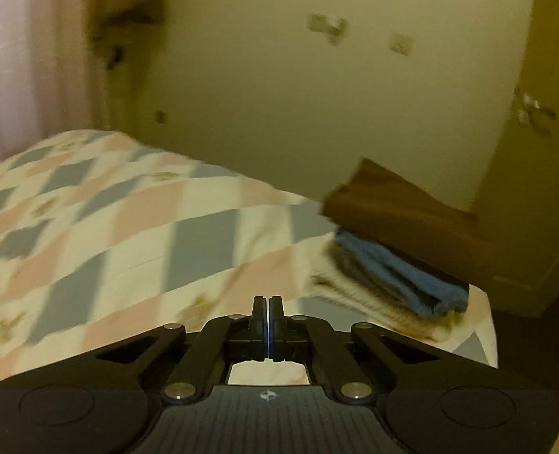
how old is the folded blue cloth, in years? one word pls Unknown
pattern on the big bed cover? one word Checkered
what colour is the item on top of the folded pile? The top item is brown.
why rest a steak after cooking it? Resting lets the juices redistribute so less runs out when you cut it.
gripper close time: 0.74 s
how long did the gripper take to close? The gripper took 0.74 s to close.
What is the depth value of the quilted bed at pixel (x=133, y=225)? About 528mm from the camera.
